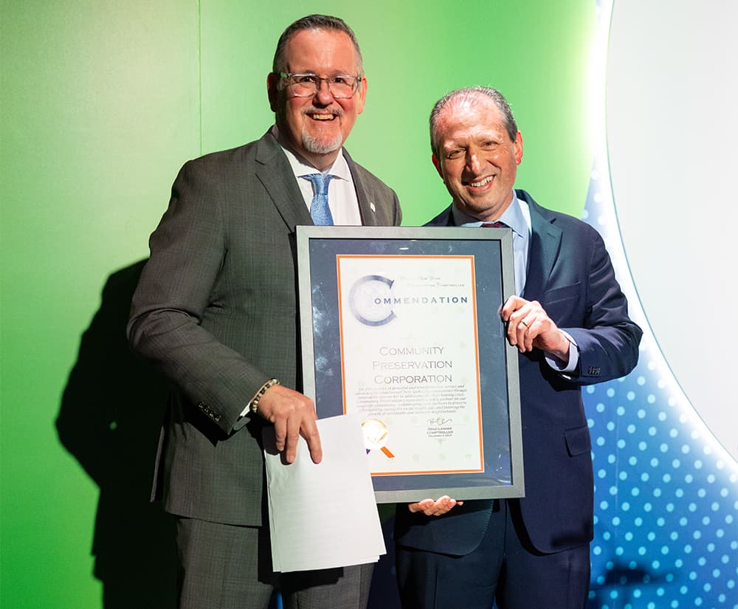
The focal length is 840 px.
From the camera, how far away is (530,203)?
2.25 m

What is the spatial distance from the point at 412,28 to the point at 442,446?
1.58 metres

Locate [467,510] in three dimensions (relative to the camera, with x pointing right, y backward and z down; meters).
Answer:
(0.24, -2.06, 0.51)

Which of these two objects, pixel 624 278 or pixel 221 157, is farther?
pixel 624 278

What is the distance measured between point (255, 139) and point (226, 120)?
0.11 meters

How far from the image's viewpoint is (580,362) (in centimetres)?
204

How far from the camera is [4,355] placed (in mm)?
2578

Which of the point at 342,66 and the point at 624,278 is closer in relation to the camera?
the point at 342,66

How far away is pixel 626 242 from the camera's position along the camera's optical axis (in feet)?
10.2

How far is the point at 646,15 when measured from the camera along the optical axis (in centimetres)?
307

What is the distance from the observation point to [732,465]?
323cm

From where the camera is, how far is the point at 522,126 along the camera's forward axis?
301cm

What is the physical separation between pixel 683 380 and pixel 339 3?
1.85 meters

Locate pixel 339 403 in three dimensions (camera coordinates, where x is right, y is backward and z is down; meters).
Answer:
(-0.07, -1.88, 0.22)

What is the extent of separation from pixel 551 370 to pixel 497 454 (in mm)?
296

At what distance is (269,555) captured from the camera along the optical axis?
1996 mm

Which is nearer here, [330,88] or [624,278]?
[330,88]

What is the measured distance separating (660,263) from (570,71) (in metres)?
0.78

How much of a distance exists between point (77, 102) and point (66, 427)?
1.02 meters

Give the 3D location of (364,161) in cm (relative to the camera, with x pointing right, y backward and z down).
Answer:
(-1, -285, -49)

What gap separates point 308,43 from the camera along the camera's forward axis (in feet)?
6.77
